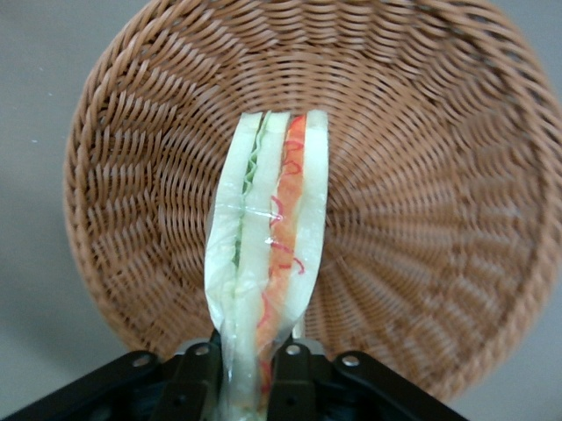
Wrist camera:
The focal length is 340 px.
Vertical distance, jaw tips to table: 10.0cm
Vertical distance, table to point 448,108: 1.8cm
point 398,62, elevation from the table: 1.8cm
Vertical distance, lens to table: 24.3cm
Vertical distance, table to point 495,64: 5.5cm
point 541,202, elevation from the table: 5.5cm
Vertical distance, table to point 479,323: 4.7cm
